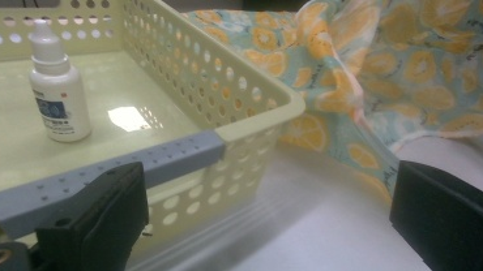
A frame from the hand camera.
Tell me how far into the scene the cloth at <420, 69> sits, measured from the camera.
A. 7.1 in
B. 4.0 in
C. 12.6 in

C. 12.6 in

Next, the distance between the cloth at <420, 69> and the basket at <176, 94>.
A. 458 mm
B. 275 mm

B. 275 mm

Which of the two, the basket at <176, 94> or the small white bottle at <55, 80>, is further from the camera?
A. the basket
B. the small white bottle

A. the basket

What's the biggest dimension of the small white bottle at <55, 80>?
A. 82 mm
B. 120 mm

A. 82 mm

